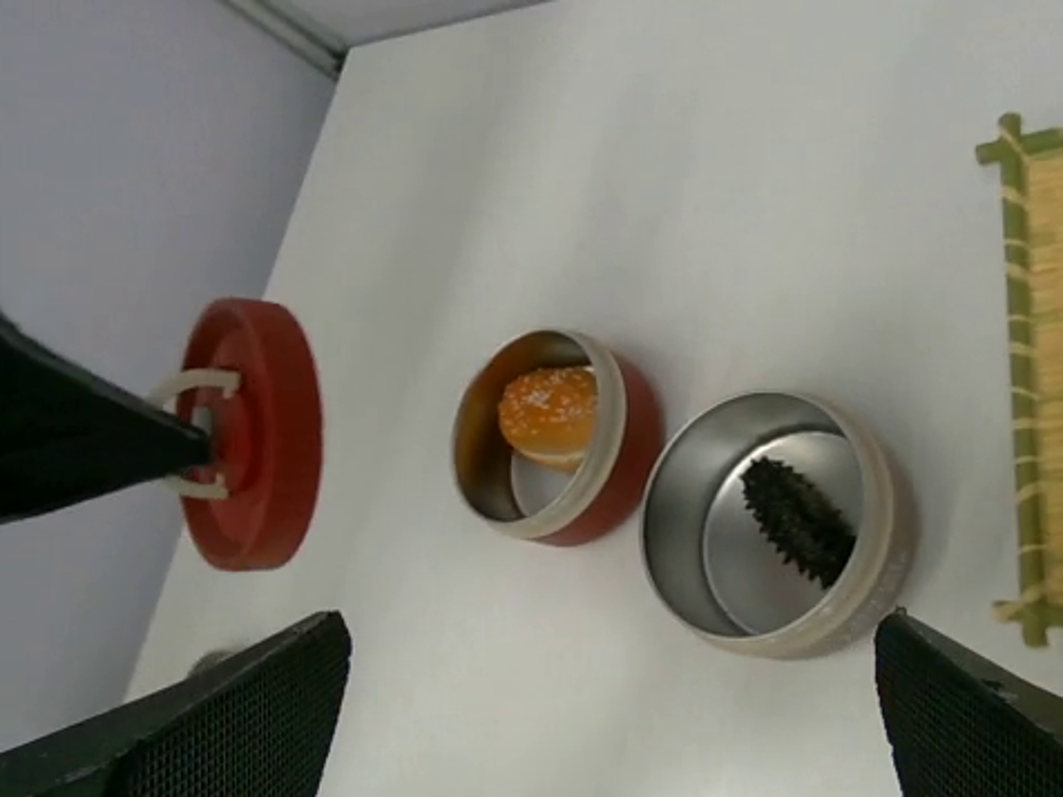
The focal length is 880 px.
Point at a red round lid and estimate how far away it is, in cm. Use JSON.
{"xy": [266, 420], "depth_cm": 33.1}
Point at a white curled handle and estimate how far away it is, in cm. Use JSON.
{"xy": [193, 378], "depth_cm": 35.6}
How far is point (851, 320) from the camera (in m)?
0.418
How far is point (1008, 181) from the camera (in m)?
0.366
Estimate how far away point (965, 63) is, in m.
0.411
